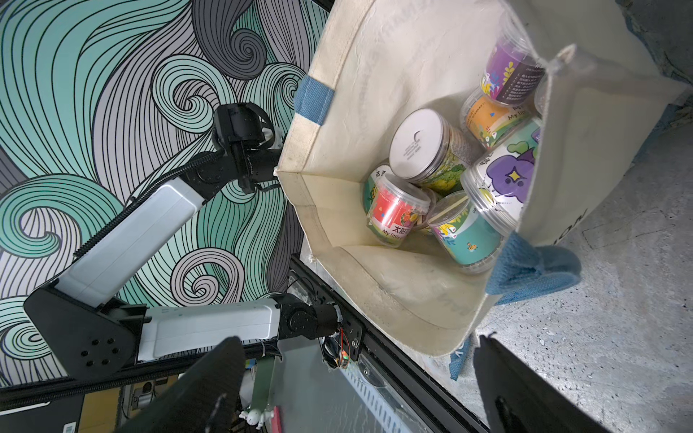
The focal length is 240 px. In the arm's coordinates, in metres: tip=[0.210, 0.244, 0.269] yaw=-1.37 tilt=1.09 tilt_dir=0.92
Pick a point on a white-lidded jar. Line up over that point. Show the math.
White-lidded jar: at (416, 141)
Where the gripper would land: (554, 313)
Error right in the image: about -0.085 m
Error up in the image: about 0.190 m
Image right, in the arm's axes = (cos(yaw), sin(yaw)) = (cos(-1.37), sin(-1.37)) = (0.199, -0.980)
Image up, in the arm's axes = (-sin(yaw), cos(yaw)) = (0.980, 0.199)
Move = error right * image right + error up * image up = -0.085 * (0.199, -0.980) + 0.190 * (0.980, 0.199) = (0.169, 0.121) m
Goal = tip + move = (0.210, 0.244) + (0.169, 0.121) = (0.379, 0.365) m
Length of the move = sqrt(0.169^2 + 0.121^2) = 0.208 m
Lined up already (within 0.02 m)? 0.208 >= 0.02, so no
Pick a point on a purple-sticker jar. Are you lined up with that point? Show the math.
Purple-sticker jar: at (502, 176)
Where the gripper would land: (554, 313)
Error right in the image: about 0.002 m
Error up in the image: about 0.119 m
Image right, in the arm's axes = (cos(yaw), sin(yaw)) = (cos(-1.37), sin(-1.37)) = (0.199, -0.980)
Image up, in the arm's axes = (-sin(yaw), cos(yaw)) = (0.980, 0.199)
Move = error right * image right + error up * image up = 0.002 * (0.199, -0.980) + 0.119 * (0.980, 0.199) = (0.117, 0.022) m
Goal = tip + move = (0.210, 0.244) + (0.117, 0.022) = (0.327, 0.266) m
Length of the move = sqrt(0.117^2 + 0.022^2) = 0.119 m
Lined up (within 0.02 m)? 0.119 >= 0.02, so no
